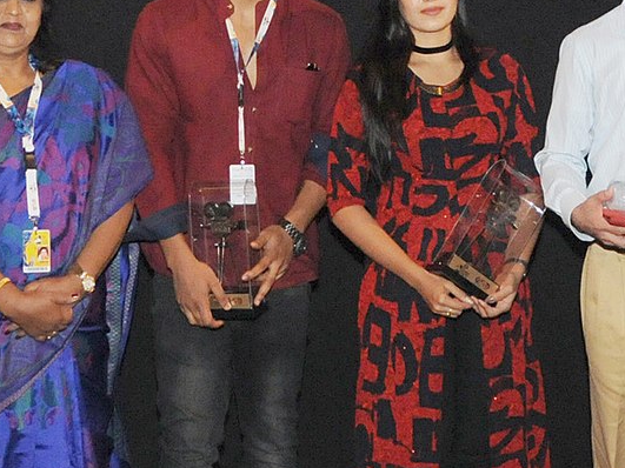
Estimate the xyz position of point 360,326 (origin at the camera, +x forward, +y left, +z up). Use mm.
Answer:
(3407, -112, -219)

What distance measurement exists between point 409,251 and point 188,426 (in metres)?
0.67

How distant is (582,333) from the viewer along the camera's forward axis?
435 centimetres

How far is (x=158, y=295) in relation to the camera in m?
3.45

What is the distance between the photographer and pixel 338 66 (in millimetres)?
3611

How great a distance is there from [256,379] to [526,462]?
667 mm

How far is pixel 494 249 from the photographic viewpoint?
10.9ft

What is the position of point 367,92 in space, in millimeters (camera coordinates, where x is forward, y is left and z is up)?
(3338, -126, 330)

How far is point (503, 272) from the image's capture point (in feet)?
10.9

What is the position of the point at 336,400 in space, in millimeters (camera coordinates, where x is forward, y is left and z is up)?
(4334, -68, -503)

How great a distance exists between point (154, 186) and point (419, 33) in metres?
0.72

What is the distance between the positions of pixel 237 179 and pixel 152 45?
16.4 inches

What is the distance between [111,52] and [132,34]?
0.88 feet

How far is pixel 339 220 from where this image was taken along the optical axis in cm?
338

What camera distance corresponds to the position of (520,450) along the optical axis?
3377 millimetres

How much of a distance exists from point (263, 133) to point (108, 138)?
47 centimetres

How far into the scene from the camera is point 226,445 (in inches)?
170

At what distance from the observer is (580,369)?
442 cm
